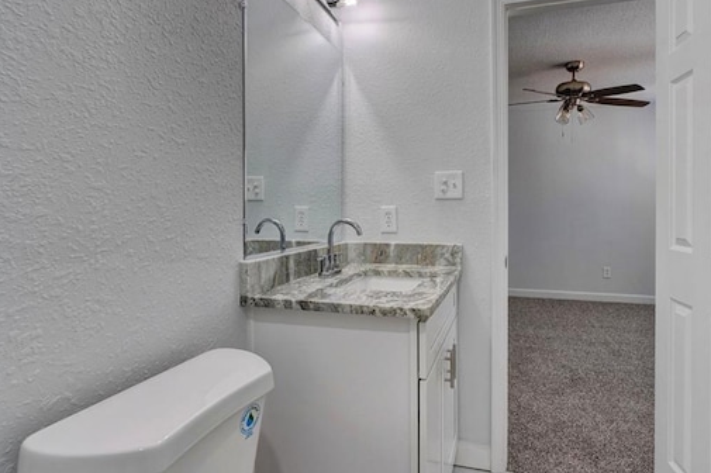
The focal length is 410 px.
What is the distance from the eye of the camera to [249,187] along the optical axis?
4.40 ft

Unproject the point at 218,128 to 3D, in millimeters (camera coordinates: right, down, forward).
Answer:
(-388, -312, 1186)

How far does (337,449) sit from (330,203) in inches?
39.9

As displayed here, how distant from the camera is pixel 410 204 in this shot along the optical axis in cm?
186

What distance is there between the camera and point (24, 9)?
0.71m

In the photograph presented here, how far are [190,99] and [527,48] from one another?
122 inches

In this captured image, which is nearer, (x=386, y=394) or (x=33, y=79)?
(x=33, y=79)

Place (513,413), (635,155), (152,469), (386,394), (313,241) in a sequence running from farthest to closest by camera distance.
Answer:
(635,155) > (513,413) > (313,241) > (386,394) > (152,469)

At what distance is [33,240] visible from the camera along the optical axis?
742 millimetres

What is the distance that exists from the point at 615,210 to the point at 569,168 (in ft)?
2.23

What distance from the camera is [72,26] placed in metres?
0.78

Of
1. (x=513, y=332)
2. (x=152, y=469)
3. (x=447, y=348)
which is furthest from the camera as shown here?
(x=513, y=332)

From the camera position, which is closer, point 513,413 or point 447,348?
point 447,348

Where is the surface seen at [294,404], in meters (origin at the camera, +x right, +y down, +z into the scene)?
(-0.17, 0.49, 1.26)

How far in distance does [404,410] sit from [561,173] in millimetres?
4233

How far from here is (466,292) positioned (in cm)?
178

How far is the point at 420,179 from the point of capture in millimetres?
1837

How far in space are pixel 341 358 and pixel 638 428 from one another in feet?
5.69

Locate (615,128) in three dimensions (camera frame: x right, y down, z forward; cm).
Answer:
(289, -119, 423)

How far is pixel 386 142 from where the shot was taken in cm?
189

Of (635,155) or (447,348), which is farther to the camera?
(635,155)

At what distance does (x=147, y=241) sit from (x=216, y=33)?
62 cm

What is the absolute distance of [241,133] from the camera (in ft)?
4.22
